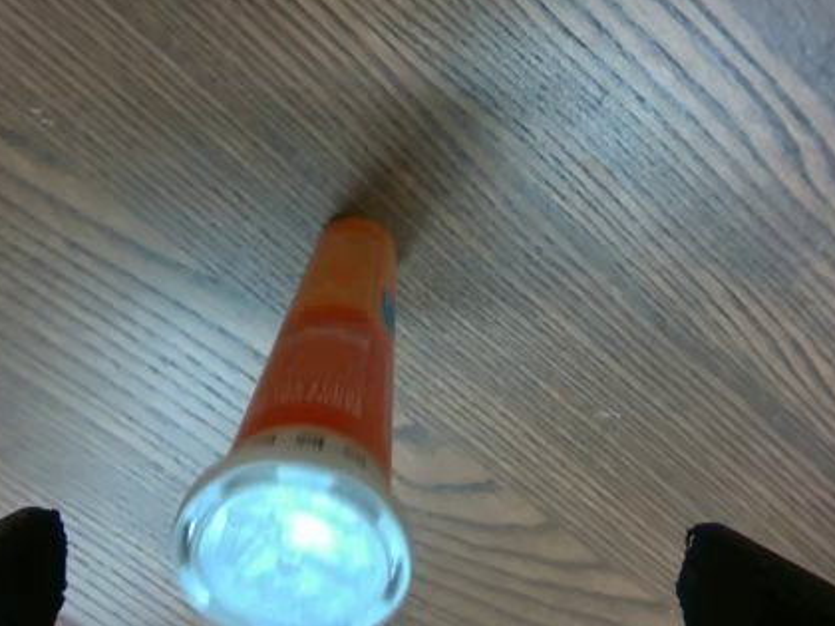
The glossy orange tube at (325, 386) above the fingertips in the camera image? yes
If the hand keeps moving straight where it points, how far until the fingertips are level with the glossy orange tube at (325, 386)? 2.1 centimetres
